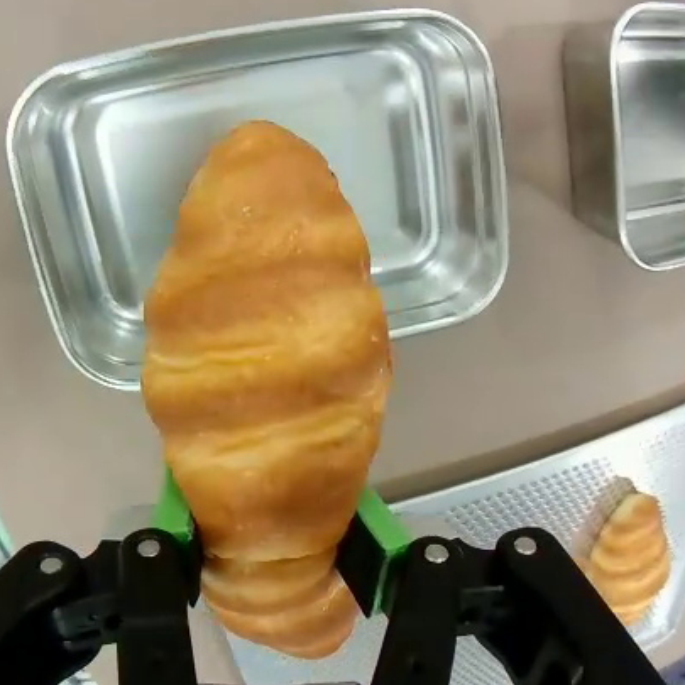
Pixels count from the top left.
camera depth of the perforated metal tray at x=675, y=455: 37.1 centimeters.
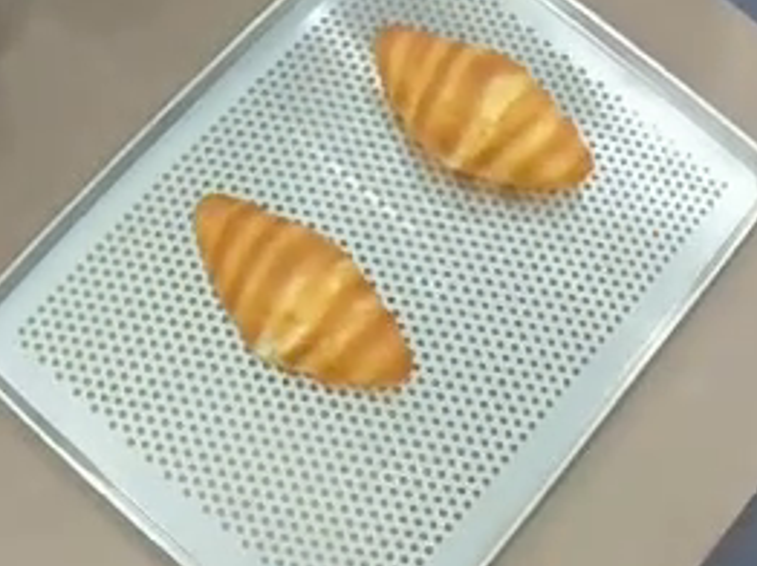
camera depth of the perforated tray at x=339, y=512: 55.8 centimeters.
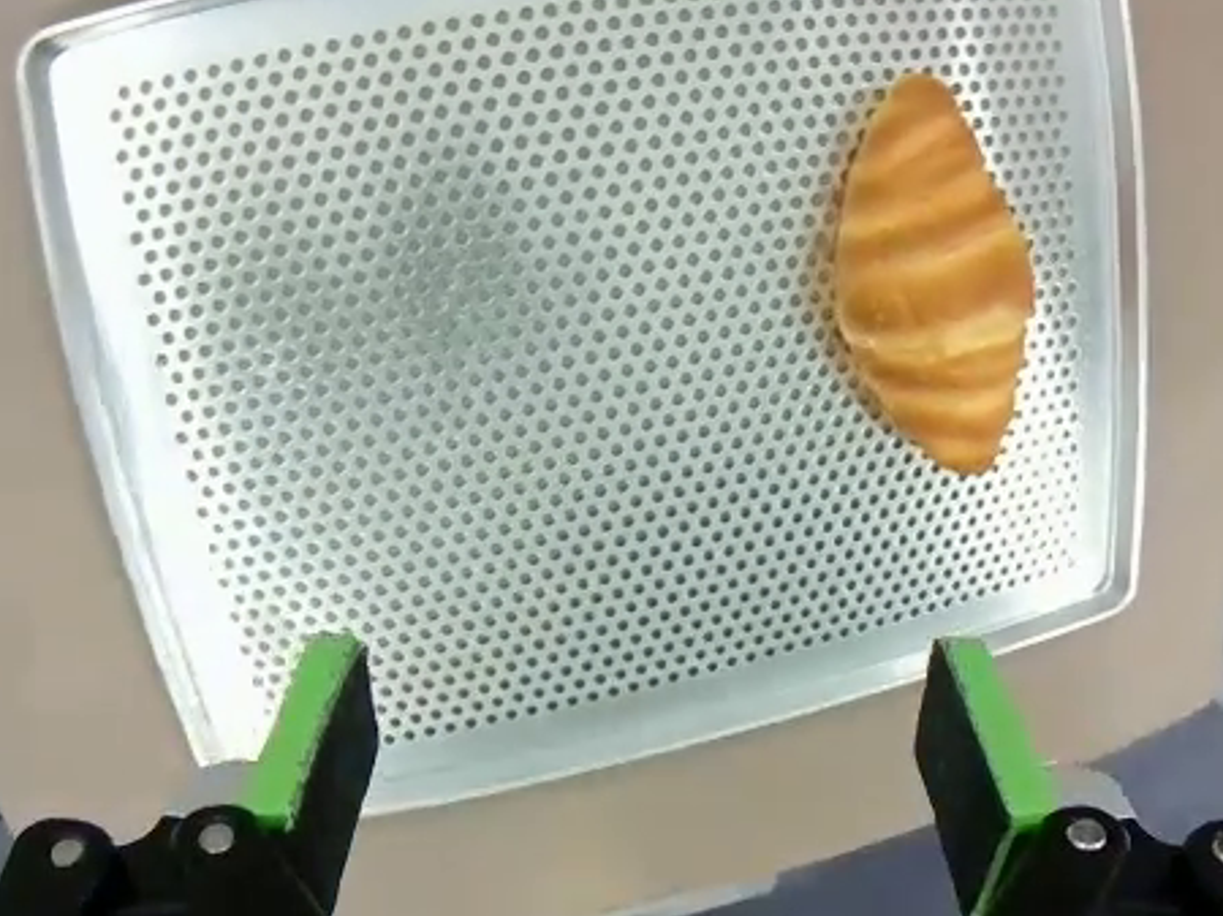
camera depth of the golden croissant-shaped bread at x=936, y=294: 31.5 centimeters.
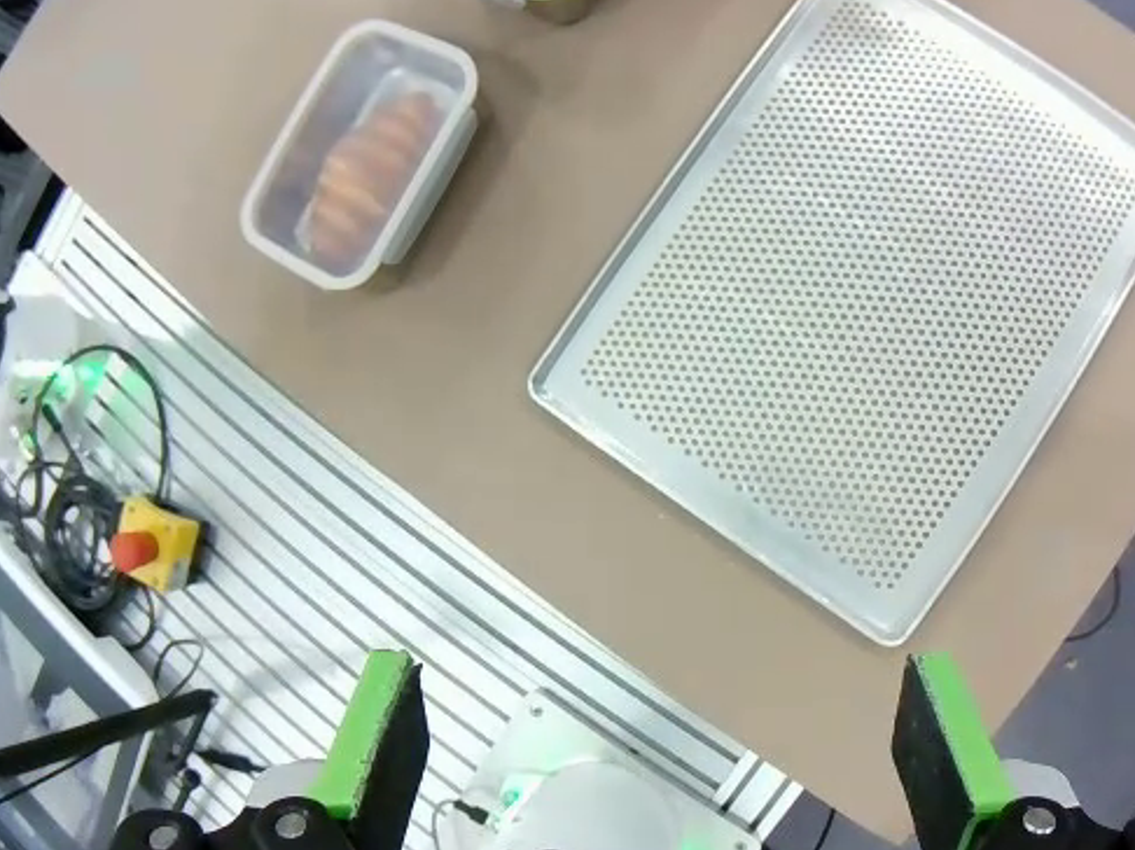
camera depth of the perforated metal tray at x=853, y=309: 55.3 centimeters.
